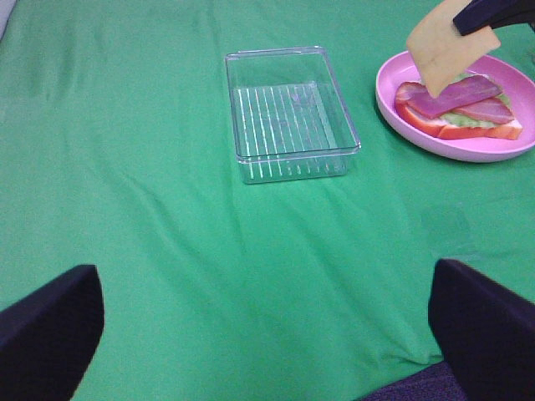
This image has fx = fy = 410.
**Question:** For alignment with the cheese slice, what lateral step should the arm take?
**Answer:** 6.9 in right

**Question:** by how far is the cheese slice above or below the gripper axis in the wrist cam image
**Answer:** 1.8 in up

